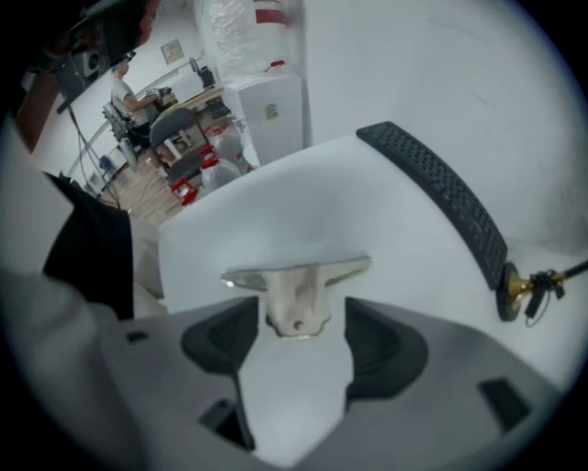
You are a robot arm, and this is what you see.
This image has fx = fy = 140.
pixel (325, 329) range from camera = 135 mm
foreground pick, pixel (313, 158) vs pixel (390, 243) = pixel (390, 243)
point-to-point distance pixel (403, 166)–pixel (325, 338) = 318 mm
